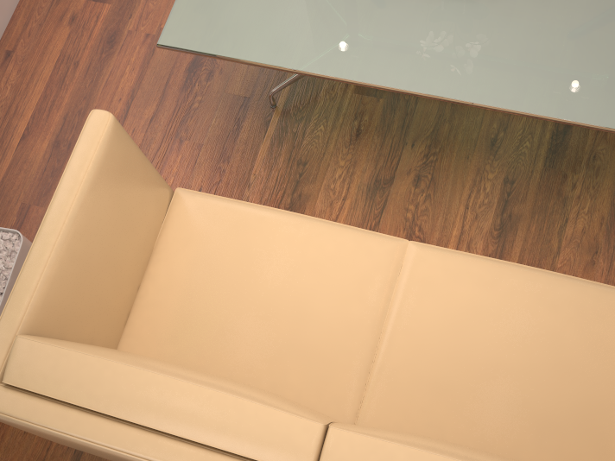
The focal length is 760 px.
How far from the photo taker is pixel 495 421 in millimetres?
1998

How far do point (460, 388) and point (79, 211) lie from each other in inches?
44.4

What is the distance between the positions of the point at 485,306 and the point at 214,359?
0.79 meters

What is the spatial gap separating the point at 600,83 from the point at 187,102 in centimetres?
157

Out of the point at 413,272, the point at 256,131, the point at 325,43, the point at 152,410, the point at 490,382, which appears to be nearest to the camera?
the point at 152,410

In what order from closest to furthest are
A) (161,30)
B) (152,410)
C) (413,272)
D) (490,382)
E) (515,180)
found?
(152,410)
(490,382)
(413,272)
(515,180)
(161,30)

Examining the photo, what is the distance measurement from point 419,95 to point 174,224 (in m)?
0.83

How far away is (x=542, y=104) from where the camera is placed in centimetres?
222

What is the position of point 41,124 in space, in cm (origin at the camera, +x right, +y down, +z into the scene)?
(-107, -42, 315)

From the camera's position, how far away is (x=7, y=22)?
3.39m

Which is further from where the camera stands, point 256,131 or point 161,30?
point 161,30

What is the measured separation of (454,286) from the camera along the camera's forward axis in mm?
2169

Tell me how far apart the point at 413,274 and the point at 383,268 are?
0.09m

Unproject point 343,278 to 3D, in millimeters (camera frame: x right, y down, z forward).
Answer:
(105, 141, 2227)

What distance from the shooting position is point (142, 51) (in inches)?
127

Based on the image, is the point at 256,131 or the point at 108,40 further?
the point at 108,40

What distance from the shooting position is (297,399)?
2111 mm

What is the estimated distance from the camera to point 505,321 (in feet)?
6.88

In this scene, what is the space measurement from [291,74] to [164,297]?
1.18m

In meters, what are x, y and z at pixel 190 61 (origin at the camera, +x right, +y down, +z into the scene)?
(-0.47, -0.67, 3.17)

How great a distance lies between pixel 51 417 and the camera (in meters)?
1.77

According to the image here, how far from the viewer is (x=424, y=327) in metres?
2.13
